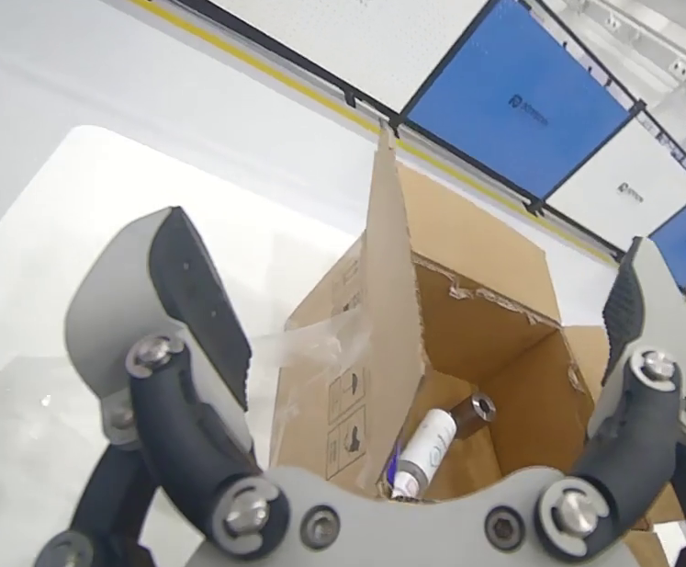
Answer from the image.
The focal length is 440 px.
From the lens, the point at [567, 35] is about 227cm away.
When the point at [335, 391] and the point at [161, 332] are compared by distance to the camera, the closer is the point at [161, 332].
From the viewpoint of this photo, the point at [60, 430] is 36cm away.
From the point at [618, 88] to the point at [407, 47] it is 151cm.
